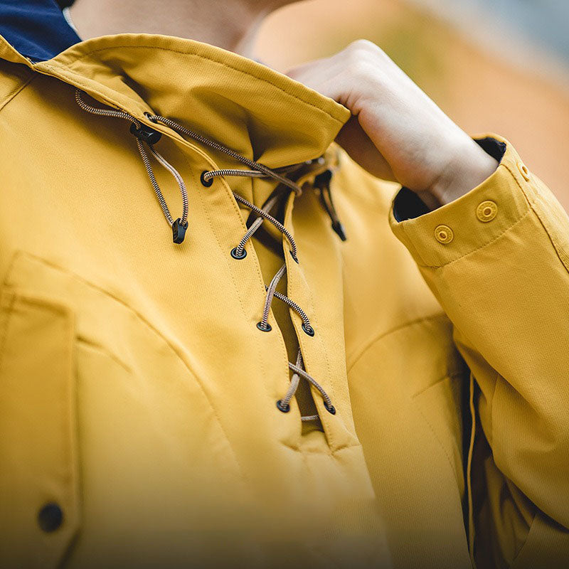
What's the distance to the drawstring cord at column 240, row 248 from the camera position (millimetres)? Answer in JSON.
Answer:
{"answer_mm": 594}
How far off is the shirt cuff from whoever took this picture (millimetres)? Answer in JSON.
Answer:
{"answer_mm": 619}
Straight-line distance, the shirt cuff at column 464, row 210 to the drawstring cord at column 240, row 248 (millimetres)? Answer in JSON.
Answer:
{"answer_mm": 163}
